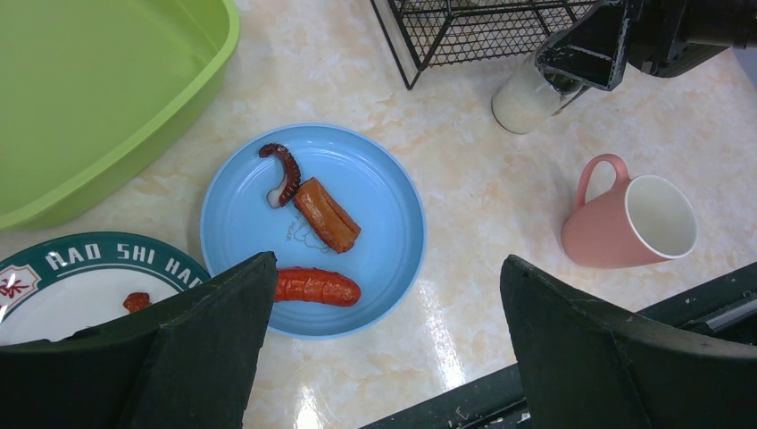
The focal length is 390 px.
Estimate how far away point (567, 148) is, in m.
0.484
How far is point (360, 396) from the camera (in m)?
0.335
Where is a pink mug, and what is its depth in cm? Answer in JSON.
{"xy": [607, 237], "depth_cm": 36.6}
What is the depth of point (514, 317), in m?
0.132
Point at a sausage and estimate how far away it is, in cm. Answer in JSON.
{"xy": [316, 286], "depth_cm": 32.5}
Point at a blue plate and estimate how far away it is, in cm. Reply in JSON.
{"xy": [375, 170], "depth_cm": 39.0}
